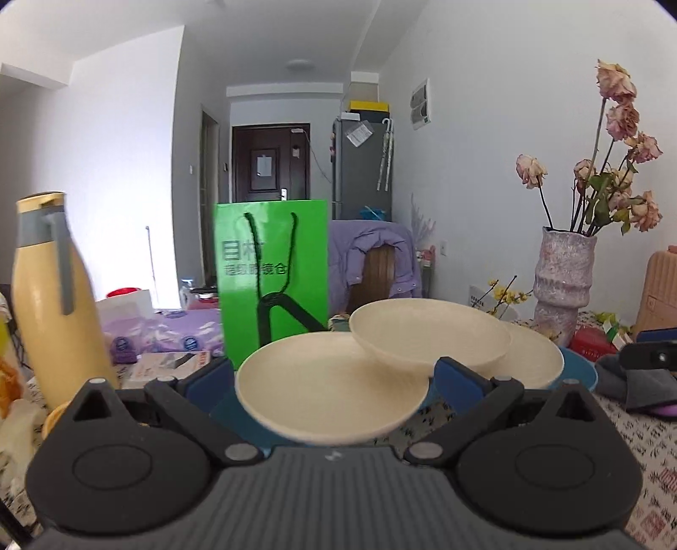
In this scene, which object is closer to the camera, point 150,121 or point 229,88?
point 150,121

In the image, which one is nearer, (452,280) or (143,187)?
(452,280)

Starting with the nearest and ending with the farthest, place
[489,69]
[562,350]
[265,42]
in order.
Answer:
1. [562,350]
2. [489,69]
3. [265,42]

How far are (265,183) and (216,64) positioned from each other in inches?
78.02

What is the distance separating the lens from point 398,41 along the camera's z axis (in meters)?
2.267

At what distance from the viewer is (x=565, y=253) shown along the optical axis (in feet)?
1.565

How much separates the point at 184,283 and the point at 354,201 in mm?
1752

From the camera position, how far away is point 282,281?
46.3 cm

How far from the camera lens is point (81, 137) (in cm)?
197.6

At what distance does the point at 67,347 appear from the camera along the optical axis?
0.958ft

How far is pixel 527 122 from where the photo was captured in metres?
0.976

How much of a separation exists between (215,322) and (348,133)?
8.869 ft

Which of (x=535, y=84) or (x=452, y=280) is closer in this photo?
(x=535, y=84)

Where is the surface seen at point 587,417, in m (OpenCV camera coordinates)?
(0.072, 0.039, 0.063)

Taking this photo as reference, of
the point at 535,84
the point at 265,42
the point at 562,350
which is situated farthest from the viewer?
the point at 265,42

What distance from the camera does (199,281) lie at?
314.0 centimetres

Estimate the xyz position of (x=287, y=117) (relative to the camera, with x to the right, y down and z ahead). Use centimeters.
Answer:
(-69.8, -243.2, 419.8)

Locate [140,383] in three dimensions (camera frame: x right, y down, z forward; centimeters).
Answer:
(-28.9, 15.0, 38.8)

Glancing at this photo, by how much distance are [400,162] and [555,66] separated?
77.35 inches

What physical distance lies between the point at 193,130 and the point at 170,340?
2939 millimetres

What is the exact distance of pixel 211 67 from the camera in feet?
9.427

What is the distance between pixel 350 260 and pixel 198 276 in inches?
97.16

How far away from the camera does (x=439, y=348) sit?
350 millimetres
